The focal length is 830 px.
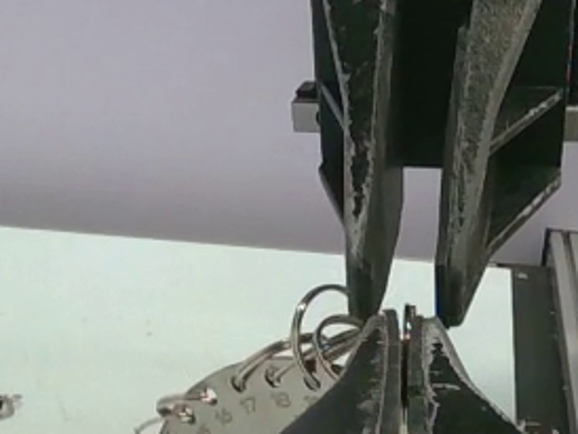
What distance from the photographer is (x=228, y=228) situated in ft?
2.829

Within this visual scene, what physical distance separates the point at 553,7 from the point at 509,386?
0.442 meters

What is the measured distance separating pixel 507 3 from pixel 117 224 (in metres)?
0.759

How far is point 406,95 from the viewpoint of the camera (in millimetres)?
209

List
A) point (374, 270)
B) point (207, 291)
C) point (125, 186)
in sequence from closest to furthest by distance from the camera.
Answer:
point (374, 270) → point (207, 291) → point (125, 186)

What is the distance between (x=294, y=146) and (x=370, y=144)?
2.132ft

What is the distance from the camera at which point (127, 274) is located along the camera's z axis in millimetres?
736

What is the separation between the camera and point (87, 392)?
59.1 centimetres

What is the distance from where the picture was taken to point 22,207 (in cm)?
90.5

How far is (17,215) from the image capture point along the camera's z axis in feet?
2.991

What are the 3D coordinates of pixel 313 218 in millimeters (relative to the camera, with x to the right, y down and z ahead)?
(26, 1, 837)

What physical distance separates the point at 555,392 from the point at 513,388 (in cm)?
3.4

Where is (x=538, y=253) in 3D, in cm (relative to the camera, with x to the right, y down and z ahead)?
(25.0, 3.7, 80.0)

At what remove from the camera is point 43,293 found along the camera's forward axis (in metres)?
0.711

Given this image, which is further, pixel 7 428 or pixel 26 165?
pixel 26 165

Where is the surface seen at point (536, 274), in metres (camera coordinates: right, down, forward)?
(0.232, 0.054, 0.748)

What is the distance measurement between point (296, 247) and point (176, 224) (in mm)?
126

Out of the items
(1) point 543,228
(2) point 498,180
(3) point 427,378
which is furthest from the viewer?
(1) point 543,228

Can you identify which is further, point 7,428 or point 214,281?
point 214,281

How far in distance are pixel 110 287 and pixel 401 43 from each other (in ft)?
1.816

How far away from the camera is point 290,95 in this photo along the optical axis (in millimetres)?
788

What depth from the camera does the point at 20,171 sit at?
2.914 ft

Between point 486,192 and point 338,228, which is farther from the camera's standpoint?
point 338,228
